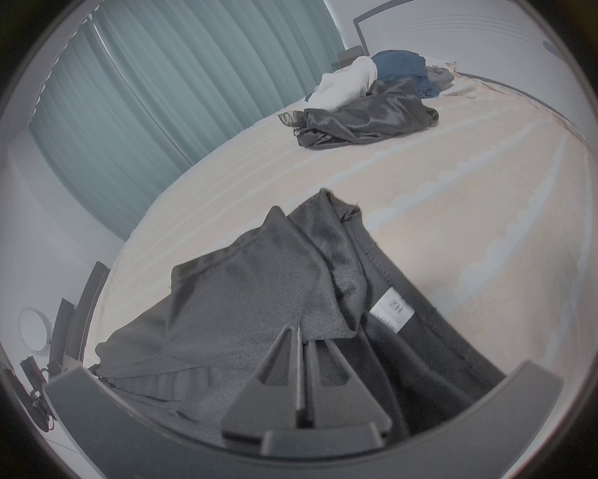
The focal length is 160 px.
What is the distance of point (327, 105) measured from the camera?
223 mm

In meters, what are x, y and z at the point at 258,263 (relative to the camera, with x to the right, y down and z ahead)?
(-0.031, 0.019, 0.123)

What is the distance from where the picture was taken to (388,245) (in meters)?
0.105

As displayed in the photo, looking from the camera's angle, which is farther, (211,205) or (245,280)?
(211,205)

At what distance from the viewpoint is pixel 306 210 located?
132mm

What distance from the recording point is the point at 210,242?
20.5 centimetres

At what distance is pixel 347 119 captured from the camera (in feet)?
0.645

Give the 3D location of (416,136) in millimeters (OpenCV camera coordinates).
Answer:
(158, -138, 164)

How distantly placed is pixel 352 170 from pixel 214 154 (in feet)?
2.980

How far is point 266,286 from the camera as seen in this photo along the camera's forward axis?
0.109 m

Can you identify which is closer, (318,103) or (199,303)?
(199,303)

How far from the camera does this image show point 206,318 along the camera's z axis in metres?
0.111

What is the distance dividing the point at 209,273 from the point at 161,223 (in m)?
0.471

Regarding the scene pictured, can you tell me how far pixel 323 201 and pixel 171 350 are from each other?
0.622 ft

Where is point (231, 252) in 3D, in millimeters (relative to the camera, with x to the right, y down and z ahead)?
(-63, 12, 146)

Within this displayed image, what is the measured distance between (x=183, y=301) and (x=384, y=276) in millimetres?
171

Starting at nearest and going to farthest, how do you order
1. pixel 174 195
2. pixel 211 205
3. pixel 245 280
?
1. pixel 245 280
2. pixel 211 205
3. pixel 174 195

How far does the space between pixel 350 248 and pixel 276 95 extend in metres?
1.552

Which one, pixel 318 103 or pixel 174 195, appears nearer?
pixel 318 103

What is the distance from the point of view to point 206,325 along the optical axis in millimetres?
107

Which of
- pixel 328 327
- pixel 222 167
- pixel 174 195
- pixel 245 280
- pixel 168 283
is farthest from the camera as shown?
pixel 174 195

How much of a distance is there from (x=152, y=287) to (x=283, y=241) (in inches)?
10.79

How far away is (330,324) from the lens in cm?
7.4
